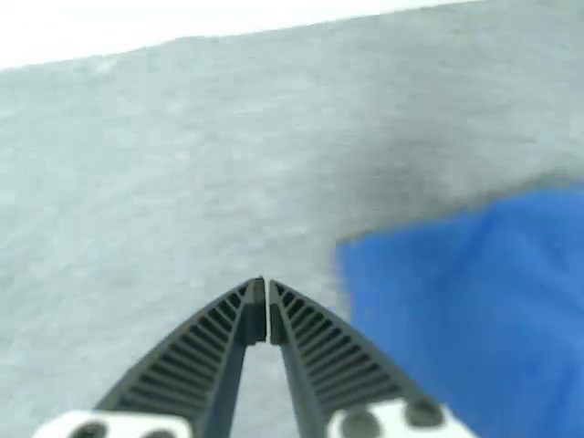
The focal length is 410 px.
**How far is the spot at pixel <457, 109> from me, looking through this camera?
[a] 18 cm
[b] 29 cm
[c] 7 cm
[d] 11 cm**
[b] 29 cm

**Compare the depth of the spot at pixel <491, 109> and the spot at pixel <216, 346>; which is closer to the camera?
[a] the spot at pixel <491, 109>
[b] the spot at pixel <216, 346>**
[b] the spot at pixel <216, 346>

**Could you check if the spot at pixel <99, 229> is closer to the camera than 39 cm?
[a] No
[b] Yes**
[b] Yes

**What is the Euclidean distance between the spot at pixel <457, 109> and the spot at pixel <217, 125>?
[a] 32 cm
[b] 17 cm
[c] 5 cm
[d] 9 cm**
[b] 17 cm

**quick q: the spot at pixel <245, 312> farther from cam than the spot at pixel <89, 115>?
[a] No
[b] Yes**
[a] No

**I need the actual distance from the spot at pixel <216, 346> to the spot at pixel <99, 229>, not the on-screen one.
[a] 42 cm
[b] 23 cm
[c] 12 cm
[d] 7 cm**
[b] 23 cm

